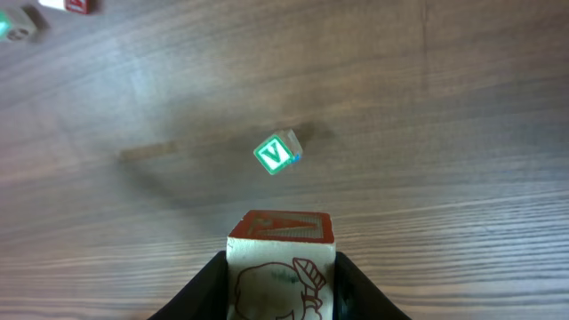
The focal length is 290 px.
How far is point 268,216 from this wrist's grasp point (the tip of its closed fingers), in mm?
17

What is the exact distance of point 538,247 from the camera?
31.5 centimetres

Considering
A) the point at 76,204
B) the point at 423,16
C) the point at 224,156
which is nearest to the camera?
the point at 423,16

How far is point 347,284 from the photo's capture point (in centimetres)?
7.3

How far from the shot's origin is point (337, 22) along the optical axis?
28.6cm

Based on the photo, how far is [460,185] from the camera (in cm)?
31.0

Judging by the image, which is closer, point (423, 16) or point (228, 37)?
point (423, 16)

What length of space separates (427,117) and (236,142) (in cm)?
21.0

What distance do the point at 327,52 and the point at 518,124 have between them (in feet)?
0.666

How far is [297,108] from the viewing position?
317 millimetres

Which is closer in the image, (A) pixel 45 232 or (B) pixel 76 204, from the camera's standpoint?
(B) pixel 76 204

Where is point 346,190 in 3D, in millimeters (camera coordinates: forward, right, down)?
(334, 75, 36)

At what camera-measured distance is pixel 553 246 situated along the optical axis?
312mm

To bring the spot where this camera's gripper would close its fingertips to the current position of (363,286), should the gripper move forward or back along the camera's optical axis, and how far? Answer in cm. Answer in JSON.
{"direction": "back", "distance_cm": 2.7}

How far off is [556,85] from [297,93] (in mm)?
244

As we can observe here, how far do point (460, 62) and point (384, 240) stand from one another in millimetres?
208

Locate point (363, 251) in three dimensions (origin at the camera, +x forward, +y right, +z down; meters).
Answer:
(0.353, 0.100, 0.113)

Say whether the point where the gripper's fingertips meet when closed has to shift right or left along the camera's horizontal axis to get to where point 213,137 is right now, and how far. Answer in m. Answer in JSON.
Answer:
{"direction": "left", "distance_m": 0.081}

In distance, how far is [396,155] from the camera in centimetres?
31.2

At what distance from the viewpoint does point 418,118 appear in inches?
11.73

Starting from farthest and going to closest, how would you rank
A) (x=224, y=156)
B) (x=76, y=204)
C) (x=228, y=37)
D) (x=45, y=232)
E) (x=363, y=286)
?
(x=45, y=232), (x=76, y=204), (x=224, y=156), (x=228, y=37), (x=363, y=286)

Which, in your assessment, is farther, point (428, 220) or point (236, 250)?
point (428, 220)

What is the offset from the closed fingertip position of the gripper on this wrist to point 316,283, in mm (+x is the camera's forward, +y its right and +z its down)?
(-12, 10, 1)

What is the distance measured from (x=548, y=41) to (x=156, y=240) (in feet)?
1.625

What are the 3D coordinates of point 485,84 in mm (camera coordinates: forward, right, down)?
(278, 199, -73)

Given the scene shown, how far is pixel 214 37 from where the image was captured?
31.1 cm

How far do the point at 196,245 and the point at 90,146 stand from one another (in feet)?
0.634
